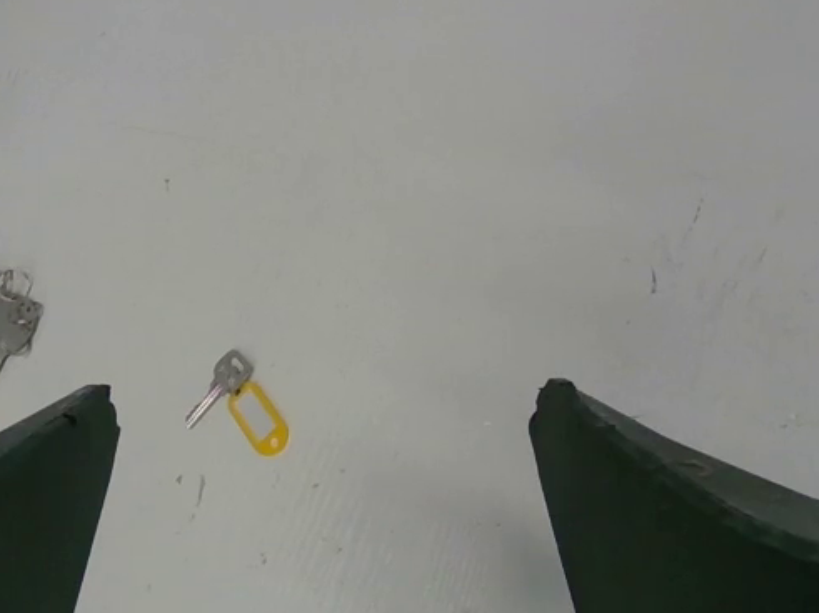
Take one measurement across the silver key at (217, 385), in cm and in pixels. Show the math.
Real size ≈ 5.0 cm
Edges: (186, 417), (245, 358)
Size in the image = √((245 - 186)² + (417 - 358)²) = 83 px
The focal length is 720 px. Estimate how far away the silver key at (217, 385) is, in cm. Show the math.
Depth = focal length · real size / size in the image = 720 · 5.0 / 83 = 43.4 cm
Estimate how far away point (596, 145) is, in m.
0.389
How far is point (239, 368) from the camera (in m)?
0.427
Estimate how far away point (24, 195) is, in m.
0.558
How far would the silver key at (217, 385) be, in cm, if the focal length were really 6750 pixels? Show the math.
Depth = focal length · real size / size in the image = 6750 · 5.0 / 83 = 406.6 cm
